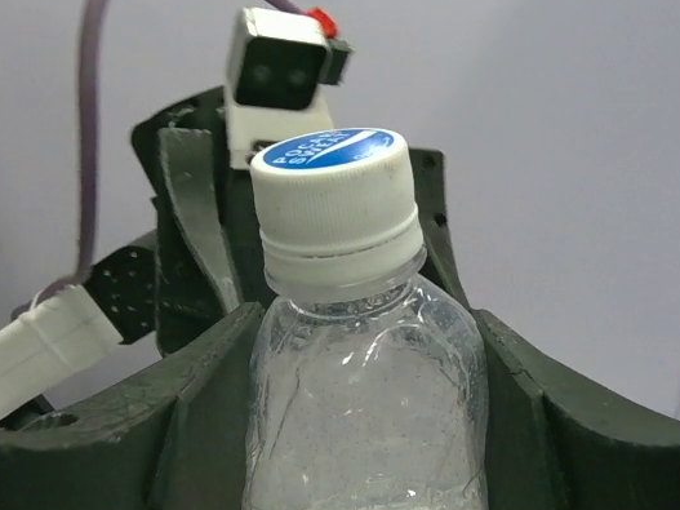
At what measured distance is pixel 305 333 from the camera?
0.357 ft

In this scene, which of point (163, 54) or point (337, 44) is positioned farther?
point (163, 54)

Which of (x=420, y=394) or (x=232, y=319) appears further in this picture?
(x=232, y=319)

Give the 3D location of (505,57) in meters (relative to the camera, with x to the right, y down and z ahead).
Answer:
(0.207, -0.246, 0.683)

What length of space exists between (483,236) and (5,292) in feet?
1.96

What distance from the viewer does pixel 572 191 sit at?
0.76 m

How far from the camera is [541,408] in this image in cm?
8.4

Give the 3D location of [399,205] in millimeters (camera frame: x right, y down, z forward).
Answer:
(11, -9, 100)

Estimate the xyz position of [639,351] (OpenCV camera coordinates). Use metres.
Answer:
(0.480, 0.155, 0.864)

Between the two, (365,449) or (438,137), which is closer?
(365,449)

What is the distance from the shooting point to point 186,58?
0.63 m

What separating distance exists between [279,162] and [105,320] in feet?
1.04

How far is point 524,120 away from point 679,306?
1.363 ft

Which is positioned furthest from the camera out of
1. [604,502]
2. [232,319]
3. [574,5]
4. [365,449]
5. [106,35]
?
[574,5]

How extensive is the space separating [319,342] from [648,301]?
34.46 inches

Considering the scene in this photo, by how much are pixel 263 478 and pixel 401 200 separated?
0.06 meters

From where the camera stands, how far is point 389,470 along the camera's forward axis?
10.5 centimetres

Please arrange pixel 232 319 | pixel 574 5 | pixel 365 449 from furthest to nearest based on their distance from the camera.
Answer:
pixel 574 5 → pixel 232 319 → pixel 365 449

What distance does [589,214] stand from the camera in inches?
30.38

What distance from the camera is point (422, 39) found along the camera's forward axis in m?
0.66

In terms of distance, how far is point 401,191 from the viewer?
0.328 ft

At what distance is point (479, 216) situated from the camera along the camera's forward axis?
745 mm
